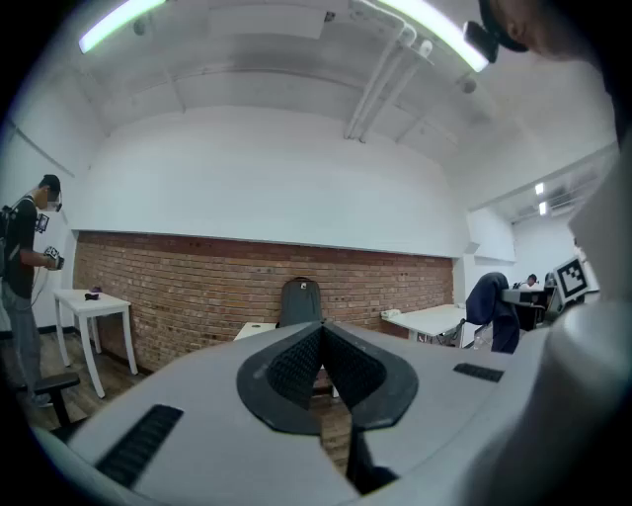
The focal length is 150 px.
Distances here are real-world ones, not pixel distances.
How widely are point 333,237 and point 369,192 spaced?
2.109 ft

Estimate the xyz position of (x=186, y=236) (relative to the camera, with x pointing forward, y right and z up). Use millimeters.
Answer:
(1067, -1170, 130)

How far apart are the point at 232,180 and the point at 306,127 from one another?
101.2 centimetres

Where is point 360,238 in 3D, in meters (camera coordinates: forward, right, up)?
(1.273, 0.382, 0.112)

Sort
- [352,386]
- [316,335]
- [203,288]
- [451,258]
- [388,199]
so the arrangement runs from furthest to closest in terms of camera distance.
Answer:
[451,258] > [388,199] > [203,288] > [316,335] > [352,386]

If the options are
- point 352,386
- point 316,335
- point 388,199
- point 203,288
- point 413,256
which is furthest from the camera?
point 413,256

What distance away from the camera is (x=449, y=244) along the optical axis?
159.6 cm

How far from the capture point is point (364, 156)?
4.820 feet

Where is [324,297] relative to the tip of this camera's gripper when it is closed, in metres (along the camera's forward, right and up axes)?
(1.149, 0.052, -0.355)

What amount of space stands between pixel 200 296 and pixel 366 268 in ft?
4.965

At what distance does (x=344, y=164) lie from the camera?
137.2cm

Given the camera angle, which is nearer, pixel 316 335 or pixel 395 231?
pixel 316 335

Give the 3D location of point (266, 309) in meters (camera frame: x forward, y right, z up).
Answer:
(1.129, -0.419, -0.478)

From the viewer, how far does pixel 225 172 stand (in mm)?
1084

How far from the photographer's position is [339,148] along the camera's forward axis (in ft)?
4.590

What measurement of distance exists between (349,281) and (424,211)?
4.160 ft

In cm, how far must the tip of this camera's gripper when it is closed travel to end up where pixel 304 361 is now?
3.6

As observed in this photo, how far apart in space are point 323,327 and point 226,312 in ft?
4.208

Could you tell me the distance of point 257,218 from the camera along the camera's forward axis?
109.1cm

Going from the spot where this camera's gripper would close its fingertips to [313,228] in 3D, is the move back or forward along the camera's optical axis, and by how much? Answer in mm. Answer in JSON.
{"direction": "forward", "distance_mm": 1071}

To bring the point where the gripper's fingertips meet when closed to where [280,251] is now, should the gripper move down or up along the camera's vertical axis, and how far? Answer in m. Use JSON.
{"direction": "up", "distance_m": 0.052}

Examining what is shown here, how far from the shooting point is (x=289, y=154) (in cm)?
124.9

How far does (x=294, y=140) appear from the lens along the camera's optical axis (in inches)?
50.90

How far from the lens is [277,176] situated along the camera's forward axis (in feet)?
3.884

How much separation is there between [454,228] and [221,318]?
2.967 metres

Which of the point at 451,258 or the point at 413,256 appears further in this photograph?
the point at 451,258

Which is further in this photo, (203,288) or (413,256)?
(413,256)
